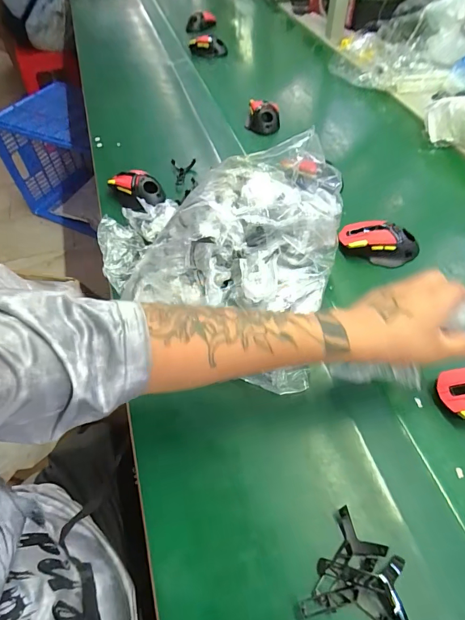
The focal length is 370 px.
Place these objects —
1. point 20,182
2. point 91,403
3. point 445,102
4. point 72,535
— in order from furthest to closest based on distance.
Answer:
point 20,182
point 445,102
point 72,535
point 91,403

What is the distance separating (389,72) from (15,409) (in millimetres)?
929

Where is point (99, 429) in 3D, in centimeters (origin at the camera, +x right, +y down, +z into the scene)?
(-21.0, 18.8, 57.3)

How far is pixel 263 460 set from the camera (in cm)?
40.8

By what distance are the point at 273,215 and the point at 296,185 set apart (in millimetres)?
55

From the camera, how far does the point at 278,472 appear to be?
0.399 meters

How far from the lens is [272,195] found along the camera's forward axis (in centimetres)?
47.8

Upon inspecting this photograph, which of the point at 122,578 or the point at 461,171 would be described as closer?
the point at 122,578

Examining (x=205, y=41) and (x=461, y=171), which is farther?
(x=205, y=41)

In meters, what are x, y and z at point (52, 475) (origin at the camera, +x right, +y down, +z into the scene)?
(-0.249, 0.228, 0.501)

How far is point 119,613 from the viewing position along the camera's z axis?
36.8 cm

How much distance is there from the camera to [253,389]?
17.45 inches

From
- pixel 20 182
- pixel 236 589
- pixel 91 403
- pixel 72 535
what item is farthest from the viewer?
pixel 20 182

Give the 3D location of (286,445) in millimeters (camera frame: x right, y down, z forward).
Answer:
(60, 152, 415)

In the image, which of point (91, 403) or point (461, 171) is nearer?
point (91, 403)

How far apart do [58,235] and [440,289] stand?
5.710 ft

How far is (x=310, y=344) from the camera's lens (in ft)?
1.115

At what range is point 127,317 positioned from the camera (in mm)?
322

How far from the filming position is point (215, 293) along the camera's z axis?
0.454 meters

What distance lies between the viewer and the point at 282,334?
0.341m

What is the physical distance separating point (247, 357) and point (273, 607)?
23.2 cm

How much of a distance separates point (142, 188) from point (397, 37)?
719mm

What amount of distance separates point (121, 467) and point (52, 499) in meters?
0.093
